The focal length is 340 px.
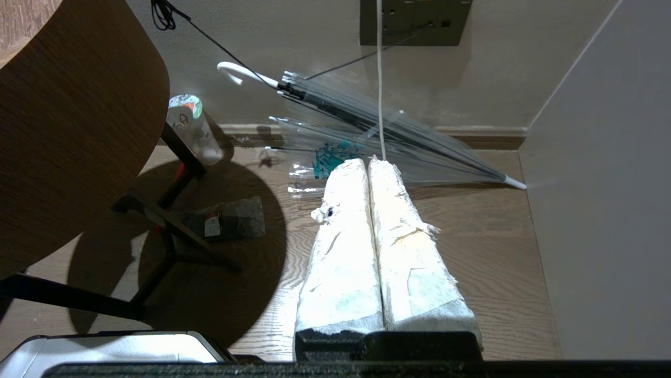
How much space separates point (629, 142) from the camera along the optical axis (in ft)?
1.650

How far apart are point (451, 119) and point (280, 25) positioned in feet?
1.488

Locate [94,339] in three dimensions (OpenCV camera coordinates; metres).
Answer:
(-0.346, 0.214, 0.473)

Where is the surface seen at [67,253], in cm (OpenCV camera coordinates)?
(-67.7, 16.1, 83.4)

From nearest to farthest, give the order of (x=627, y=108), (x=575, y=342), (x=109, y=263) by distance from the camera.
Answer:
(x=627, y=108)
(x=575, y=342)
(x=109, y=263)

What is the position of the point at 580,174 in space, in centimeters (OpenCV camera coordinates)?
(45.3, -2.7, 61.8)

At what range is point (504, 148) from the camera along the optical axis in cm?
88.3

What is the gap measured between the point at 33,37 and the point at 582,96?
30.39 inches

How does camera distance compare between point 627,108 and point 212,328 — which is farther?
point 212,328

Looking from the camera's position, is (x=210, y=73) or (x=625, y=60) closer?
(x=625, y=60)

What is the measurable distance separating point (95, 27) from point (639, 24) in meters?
0.692

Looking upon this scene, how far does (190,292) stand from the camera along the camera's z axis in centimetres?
77.2

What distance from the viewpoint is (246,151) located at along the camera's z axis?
930mm

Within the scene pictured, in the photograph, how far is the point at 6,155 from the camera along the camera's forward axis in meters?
0.253

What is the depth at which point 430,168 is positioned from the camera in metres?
0.769

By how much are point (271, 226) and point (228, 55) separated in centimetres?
39.4

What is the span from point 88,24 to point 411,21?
0.469 metres

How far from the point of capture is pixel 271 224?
828 millimetres

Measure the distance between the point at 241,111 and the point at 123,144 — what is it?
516mm

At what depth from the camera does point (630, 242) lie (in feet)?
1.631

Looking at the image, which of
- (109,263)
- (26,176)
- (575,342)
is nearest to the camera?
(26,176)

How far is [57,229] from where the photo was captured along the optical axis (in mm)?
320

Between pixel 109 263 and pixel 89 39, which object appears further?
pixel 109 263
